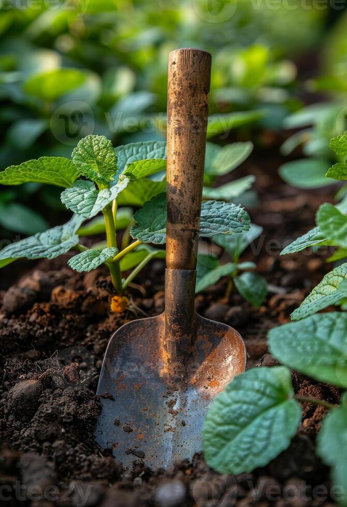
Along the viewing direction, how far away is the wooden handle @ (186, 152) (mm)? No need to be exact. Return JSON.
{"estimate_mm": 453}
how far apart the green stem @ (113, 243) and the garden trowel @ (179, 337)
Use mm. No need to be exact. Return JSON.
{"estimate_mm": 80}
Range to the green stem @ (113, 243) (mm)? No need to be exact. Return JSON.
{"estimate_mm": 488}
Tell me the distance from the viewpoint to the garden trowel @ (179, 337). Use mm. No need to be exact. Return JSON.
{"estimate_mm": 474}
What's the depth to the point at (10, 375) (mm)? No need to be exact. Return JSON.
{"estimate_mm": 459}
